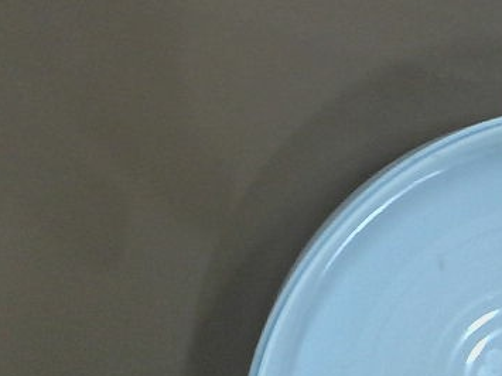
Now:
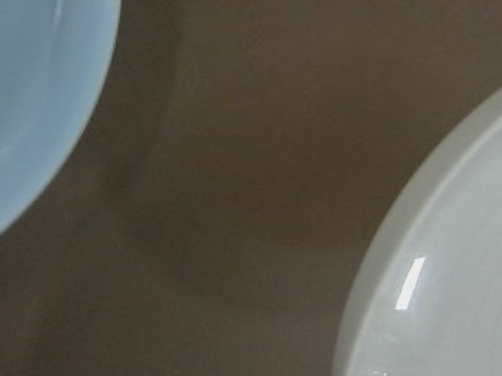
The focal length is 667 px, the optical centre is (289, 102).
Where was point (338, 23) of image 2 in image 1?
out of view
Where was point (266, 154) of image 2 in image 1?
out of view
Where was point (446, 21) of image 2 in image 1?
out of view
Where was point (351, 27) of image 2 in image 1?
out of view
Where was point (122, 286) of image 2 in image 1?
out of view
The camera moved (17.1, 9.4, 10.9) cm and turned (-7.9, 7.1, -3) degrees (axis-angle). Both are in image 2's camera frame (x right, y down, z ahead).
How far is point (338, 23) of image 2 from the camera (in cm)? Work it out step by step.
In image 1: out of view, so can't triangulate
Depth by eye ~ 20.7 cm
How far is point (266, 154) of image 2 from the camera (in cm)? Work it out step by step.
In image 1: out of view, so can't triangulate
Depth by eye ~ 21.3 cm
